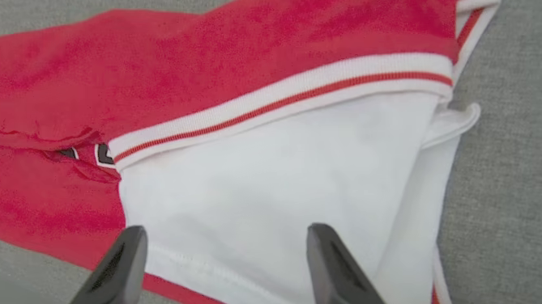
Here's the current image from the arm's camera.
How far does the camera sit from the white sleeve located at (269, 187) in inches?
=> The white sleeve located at (269, 187) appears at a camera distance of 6.7 inches.
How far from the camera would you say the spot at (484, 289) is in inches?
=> The camera depth at the spot at (484, 289) is 6.3 inches.
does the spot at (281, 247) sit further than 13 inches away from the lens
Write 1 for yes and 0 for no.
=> 0
